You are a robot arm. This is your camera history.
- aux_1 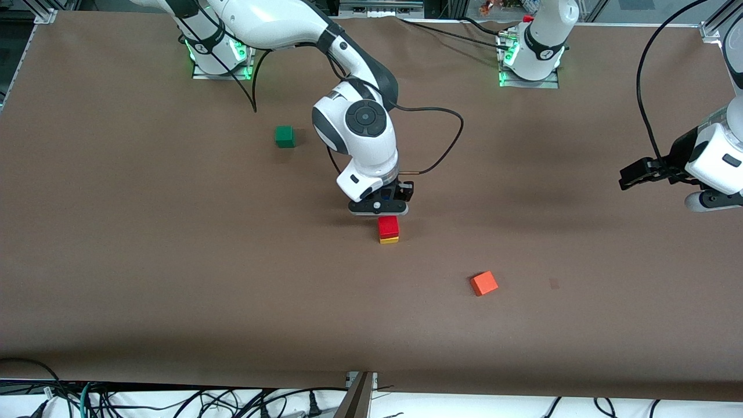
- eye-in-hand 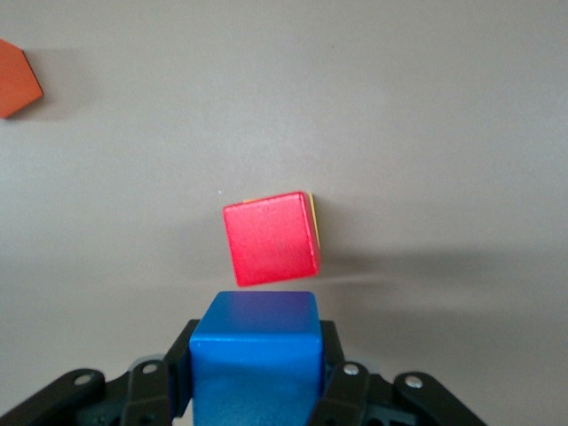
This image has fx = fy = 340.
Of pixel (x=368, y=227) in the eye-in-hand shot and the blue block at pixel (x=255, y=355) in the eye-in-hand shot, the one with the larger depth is pixel (x=368, y=227) in the eye-in-hand shot.
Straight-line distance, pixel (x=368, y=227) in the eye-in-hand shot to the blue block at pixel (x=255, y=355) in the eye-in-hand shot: 18.1 cm.
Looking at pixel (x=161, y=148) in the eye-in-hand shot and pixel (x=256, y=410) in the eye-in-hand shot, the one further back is pixel (x=161, y=148) in the eye-in-hand shot.
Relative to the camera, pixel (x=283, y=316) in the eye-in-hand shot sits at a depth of 15.0 cm.
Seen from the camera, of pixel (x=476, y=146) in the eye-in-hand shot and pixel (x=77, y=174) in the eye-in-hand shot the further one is pixel (x=77, y=174) in the eye-in-hand shot.
